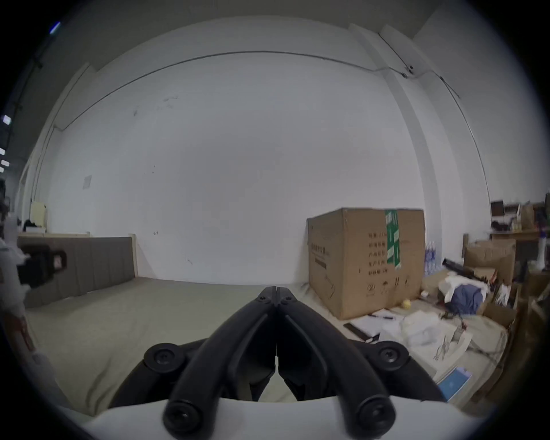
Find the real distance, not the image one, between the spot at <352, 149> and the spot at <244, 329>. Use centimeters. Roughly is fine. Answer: 158 cm.
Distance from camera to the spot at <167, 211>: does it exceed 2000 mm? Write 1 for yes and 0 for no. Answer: 0
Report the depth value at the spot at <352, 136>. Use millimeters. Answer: 1300 mm.
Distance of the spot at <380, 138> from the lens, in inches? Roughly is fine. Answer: 52 in.
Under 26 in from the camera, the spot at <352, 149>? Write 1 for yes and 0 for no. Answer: 0
